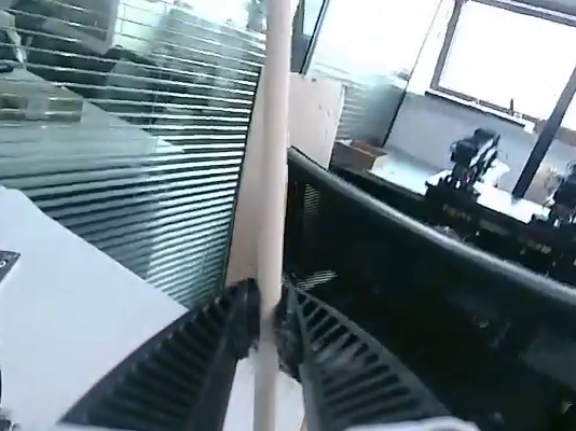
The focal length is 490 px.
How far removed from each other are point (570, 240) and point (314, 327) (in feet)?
3.225

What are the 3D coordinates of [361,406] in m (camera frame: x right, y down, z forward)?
(0.013, 0.034, 0.088)

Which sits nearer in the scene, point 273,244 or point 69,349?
point 273,244

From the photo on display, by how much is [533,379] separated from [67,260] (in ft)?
1.885

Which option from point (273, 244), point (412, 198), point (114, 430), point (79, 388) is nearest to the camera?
point (114, 430)

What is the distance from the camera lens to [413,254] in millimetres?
527

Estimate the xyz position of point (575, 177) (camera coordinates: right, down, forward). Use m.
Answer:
(0.534, -0.071, 0.906)

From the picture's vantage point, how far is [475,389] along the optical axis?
0.598 m

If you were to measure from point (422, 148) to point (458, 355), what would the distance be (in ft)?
4.052

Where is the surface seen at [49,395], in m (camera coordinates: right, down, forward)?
(-0.205, 0.155, 0.420)

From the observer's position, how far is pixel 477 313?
20.68 inches

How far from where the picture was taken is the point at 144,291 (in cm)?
61.0

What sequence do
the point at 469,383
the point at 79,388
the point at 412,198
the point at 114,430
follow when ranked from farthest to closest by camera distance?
the point at 412,198 > the point at 469,383 > the point at 79,388 > the point at 114,430

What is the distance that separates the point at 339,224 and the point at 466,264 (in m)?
0.157

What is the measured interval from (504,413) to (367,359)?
1.917 ft

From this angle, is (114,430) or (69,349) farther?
(69,349)

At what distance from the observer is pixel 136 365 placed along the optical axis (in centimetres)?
9.6

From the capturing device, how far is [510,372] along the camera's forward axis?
55.1 cm

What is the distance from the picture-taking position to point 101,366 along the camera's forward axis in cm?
47.1

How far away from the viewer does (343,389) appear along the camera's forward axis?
0.092 meters

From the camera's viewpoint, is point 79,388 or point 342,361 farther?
point 79,388

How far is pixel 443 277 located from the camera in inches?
20.45

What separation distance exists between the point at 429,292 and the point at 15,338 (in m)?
0.431
